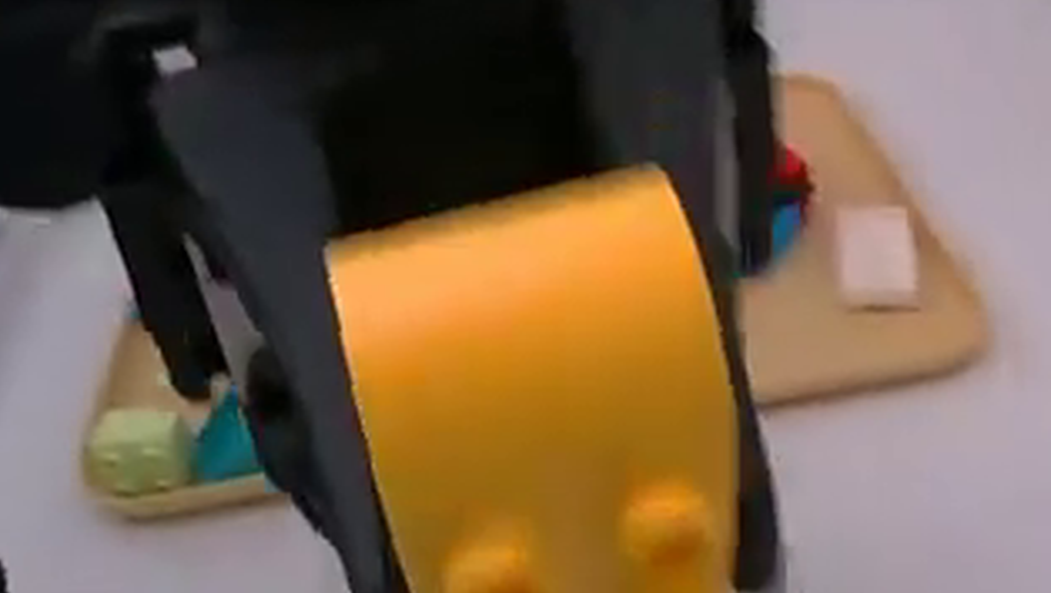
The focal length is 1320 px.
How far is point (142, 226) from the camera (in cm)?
20.3
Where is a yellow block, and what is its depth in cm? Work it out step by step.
Location: (543, 393)
Endpoints: (375, 481), (732, 392)
Apparent span = √((732 - 375)² + (481 - 392)²) = 368 px
Real span ≈ 3.3 cm
Distance = focal length · real span / apparent span = 1320 · 3.3 / 368 = 11.8 cm
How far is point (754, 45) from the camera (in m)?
0.219
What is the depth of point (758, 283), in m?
0.598
